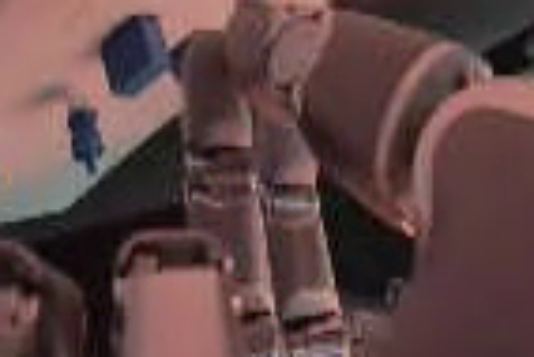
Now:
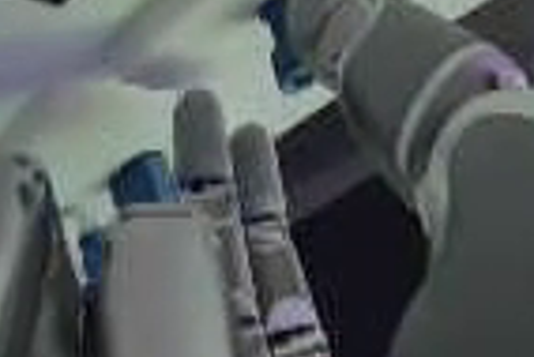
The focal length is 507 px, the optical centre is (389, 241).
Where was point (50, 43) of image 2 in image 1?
out of view
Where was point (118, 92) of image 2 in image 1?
out of view
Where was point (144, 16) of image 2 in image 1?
out of view
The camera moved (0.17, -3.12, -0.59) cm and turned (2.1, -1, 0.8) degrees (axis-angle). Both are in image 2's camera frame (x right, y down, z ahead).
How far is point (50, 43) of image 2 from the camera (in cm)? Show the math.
In image 1: out of view, so can't triangulate
Estimated depth ≈ 9.7 cm
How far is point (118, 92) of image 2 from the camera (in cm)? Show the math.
In image 1: out of view, so can't triangulate
Estimated depth ≈ 13.2 cm
